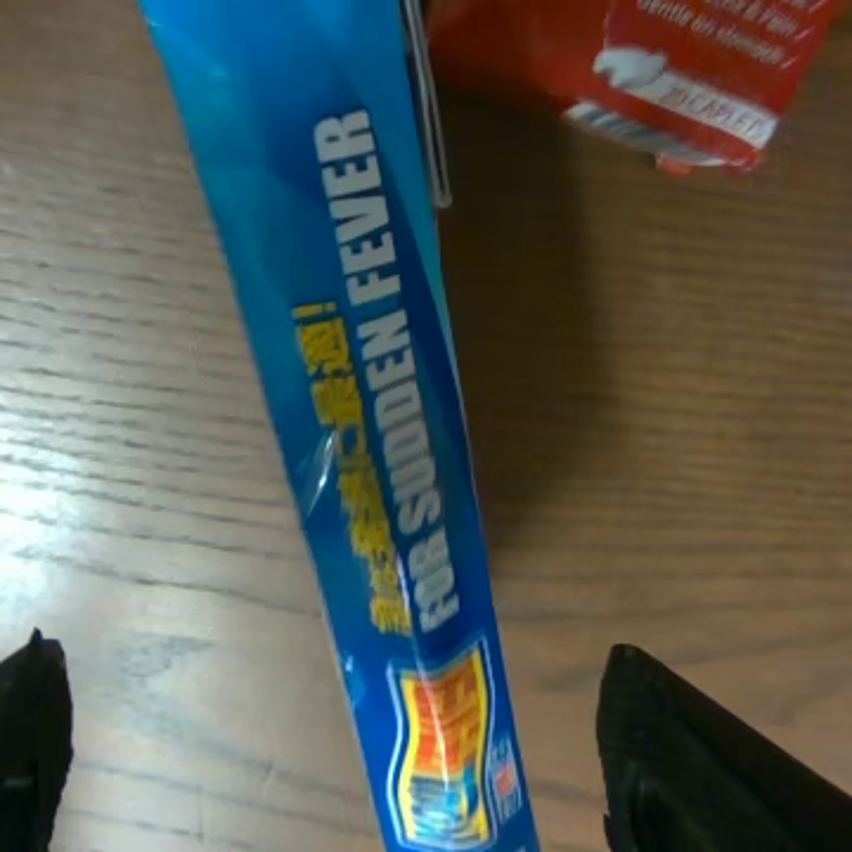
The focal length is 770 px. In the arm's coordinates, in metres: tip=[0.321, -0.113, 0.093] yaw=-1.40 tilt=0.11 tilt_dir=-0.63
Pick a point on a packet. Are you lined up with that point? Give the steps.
Packet: pixel (285, 67)
Where the gripper would land: (329, 679)
Error right in the picture ~ -0.004 m
Error up in the picture ~ 0.072 m
Picture right, in the arm's axes = (cos(yaw), sin(yaw)) = (cos(-1.40), sin(-1.40)) = (0.170, -0.985)
Picture up, in the arm's axes = (-sin(yaw), cos(yaw)) = (0.985, 0.170)
Move = error right * picture right + error up * picture up = -0.004 * (0.170, -0.985) + 0.072 * (0.985, 0.170) = (0.070, 0.016) m
Target = tip + move = (0.321, -0.113) + (0.070, 0.016) = (0.391, -0.097) m
Distance to move = sqrt(0.070**2 + 0.016**2) = 0.072 m
Lined up (within 0.02 m)? 0.072 >= 0.02, so no
